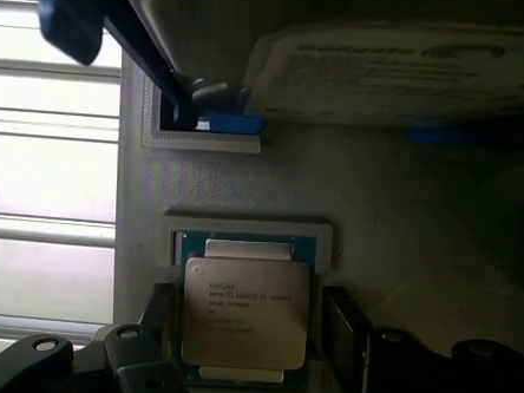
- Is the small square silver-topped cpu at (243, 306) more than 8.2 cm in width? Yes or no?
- no
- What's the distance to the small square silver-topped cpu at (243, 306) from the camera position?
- Roughly 154 mm from the viewpoint.
